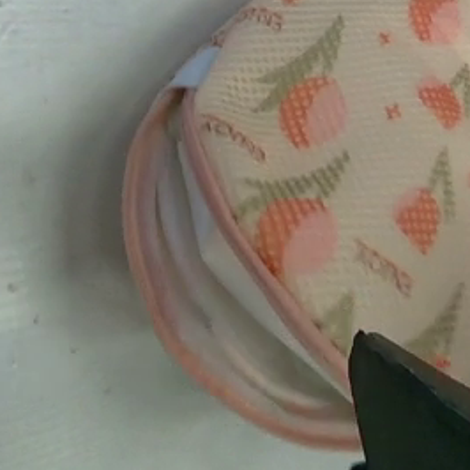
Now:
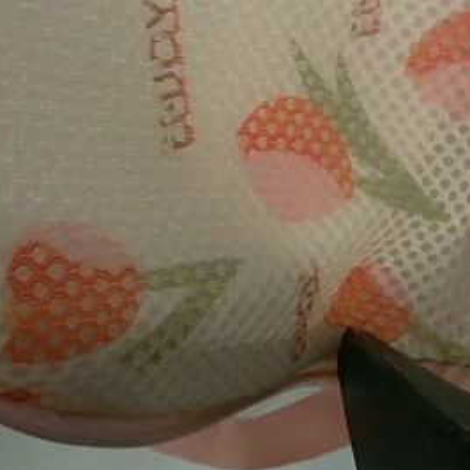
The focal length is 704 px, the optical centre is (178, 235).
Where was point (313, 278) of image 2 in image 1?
moved
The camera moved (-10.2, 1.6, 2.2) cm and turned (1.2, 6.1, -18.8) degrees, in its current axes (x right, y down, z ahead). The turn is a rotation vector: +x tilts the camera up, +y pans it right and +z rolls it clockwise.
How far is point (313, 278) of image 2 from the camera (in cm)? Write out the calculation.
Match in image 1: it moved, so can't triangulate
Depth by eye ≈ 13.5 cm
